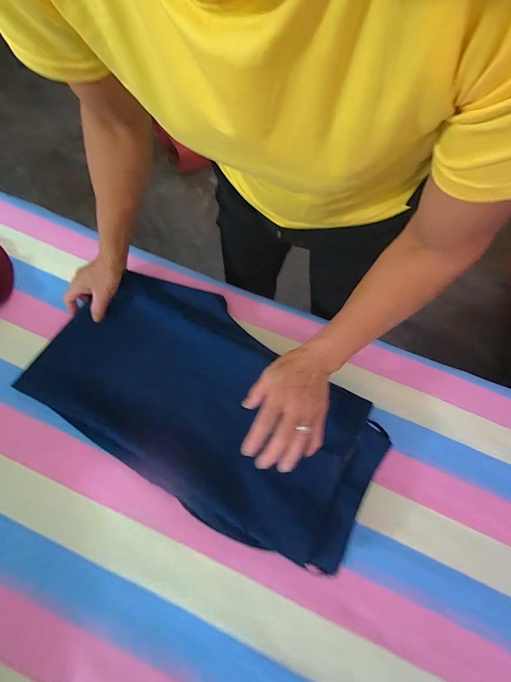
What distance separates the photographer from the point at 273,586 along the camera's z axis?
36.7cm

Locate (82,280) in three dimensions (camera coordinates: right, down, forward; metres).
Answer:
(-0.273, -0.096, 0.460)

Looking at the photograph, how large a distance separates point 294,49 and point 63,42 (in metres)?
0.202

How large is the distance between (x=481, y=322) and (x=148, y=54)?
1.307 meters

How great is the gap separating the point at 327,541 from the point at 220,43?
447 millimetres

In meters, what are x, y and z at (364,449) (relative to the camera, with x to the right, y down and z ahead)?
(0.149, 0.147, 0.396)

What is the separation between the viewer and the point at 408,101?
0.146 metres

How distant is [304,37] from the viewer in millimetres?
132

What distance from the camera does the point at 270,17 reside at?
0.125 metres

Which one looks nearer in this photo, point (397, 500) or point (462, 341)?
point (397, 500)

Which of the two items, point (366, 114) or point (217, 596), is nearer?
point (366, 114)

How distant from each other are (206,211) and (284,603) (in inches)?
53.57

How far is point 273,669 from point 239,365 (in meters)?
0.356

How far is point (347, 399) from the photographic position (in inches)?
16.36

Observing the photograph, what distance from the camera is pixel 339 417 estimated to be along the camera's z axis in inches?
16.11

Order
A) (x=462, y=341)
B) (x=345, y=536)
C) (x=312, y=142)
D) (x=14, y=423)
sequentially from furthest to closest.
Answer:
1. (x=462, y=341)
2. (x=14, y=423)
3. (x=345, y=536)
4. (x=312, y=142)

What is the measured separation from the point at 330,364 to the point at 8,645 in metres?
0.456

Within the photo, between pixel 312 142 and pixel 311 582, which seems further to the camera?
pixel 311 582

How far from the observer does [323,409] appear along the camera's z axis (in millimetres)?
359

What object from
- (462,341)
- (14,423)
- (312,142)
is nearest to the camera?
(312,142)

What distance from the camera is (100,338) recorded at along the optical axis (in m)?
0.472

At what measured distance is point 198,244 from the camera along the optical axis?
1.321 m

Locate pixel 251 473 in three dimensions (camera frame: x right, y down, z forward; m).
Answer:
(-0.005, 0.175, 0.389)
